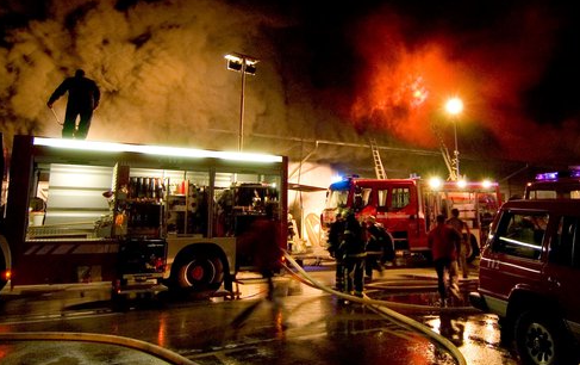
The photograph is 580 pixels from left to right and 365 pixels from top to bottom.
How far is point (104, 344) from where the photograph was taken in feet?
16.0

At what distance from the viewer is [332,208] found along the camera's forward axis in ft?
42.3

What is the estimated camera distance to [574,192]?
11.3 meters

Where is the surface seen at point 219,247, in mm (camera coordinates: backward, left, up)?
(-7984, 1424, -1309)

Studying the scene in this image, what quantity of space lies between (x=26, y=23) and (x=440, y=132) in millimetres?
18138

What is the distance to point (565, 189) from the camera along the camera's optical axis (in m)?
10.7

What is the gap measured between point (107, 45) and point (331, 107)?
10.2 m

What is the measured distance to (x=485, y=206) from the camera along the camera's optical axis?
549 inches

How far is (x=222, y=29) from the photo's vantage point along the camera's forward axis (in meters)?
16.7

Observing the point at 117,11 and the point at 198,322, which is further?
the point at 117,11

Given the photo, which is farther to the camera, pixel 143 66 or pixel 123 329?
pixel 143 66

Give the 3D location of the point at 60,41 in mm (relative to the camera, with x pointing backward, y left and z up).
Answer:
(-13244, 7671, 4699)

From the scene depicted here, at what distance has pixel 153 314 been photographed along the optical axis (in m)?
6.49

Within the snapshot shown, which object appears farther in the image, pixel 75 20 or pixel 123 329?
pixel 75 20

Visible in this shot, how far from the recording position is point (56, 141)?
22.2 feet

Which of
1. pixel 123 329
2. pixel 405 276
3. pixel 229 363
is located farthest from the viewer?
pixel 405 276

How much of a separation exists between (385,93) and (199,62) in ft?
32.6

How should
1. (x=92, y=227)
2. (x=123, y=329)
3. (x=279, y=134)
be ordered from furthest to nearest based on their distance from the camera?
(x=279, y=134), (x=92, y=227), (x=123, y=329)

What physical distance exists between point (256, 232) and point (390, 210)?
549 cm

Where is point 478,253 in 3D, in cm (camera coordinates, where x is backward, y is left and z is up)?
(-1403, -638, -243)

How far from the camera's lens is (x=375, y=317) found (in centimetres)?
656

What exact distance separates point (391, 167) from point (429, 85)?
15.6 ft

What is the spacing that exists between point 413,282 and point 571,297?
20.0 ft
